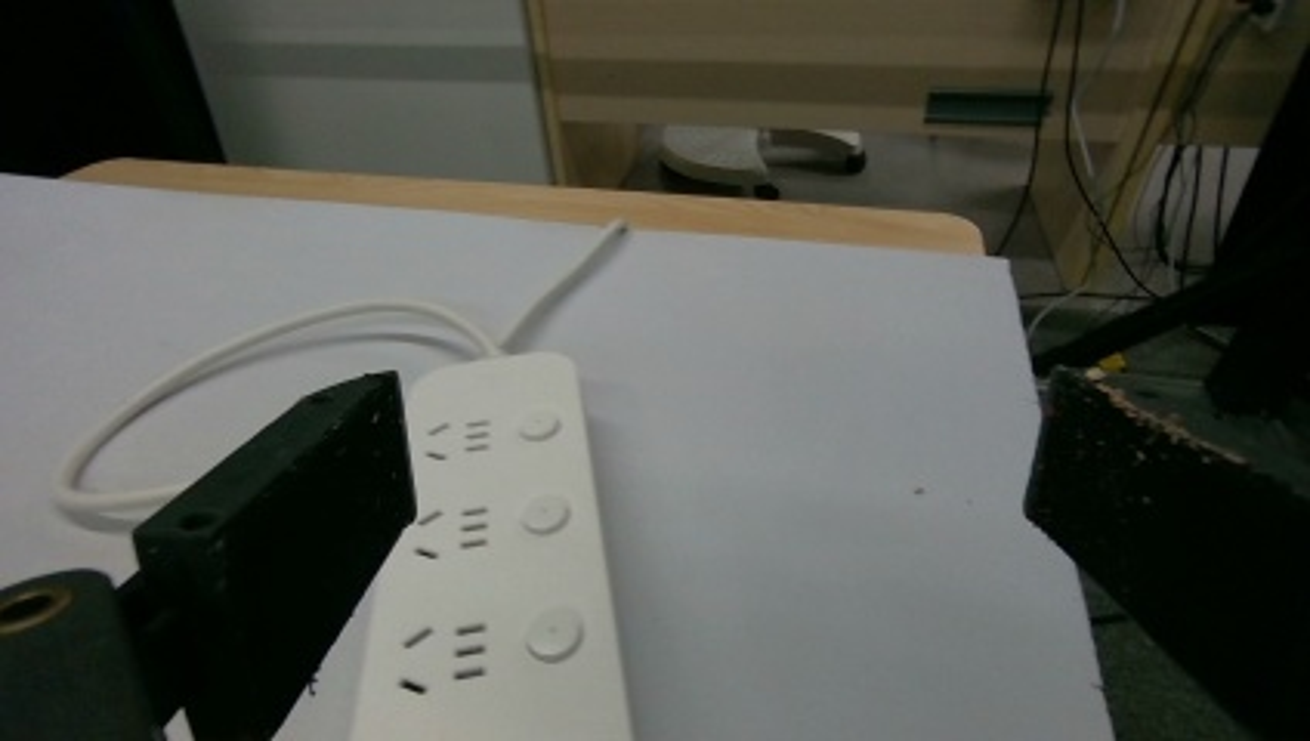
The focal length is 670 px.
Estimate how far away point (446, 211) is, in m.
0.466
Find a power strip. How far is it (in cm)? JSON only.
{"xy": [492, 665], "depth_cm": 16.8}
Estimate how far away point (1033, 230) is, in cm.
128.1
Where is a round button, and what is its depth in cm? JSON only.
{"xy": [557, 625], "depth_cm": 17.4}
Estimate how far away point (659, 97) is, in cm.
107.0
